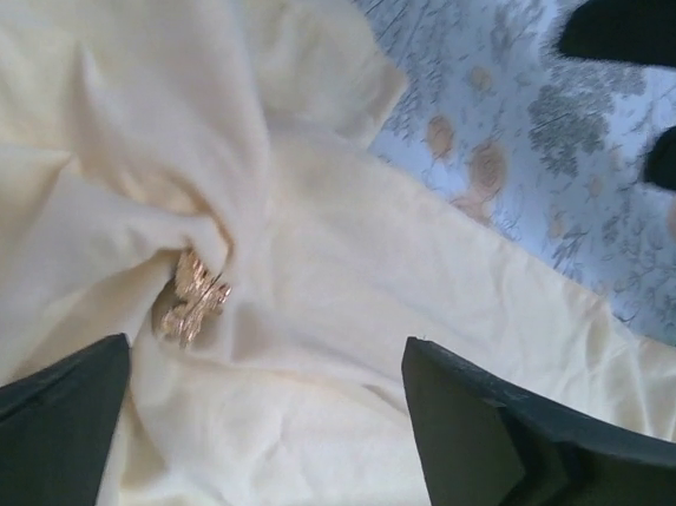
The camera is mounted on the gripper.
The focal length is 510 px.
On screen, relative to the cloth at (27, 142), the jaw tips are lower.
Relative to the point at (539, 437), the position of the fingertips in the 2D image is higher.
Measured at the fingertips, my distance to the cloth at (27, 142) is 12 cm.
